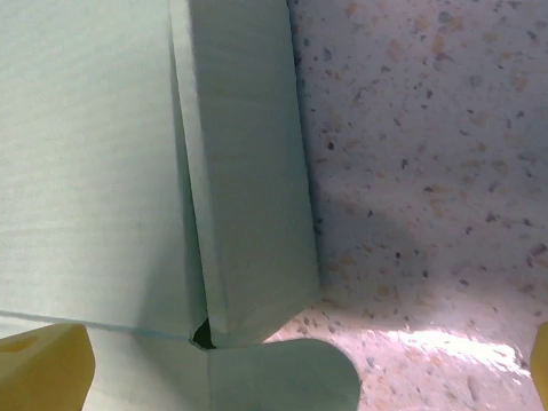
<question>Estimate the distance from the fingertips to the paper box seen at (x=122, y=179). Use a full sentence.</question>
<answer>Measured at the fingertips, my distance to the paper box is 2.2 inches.</answer>
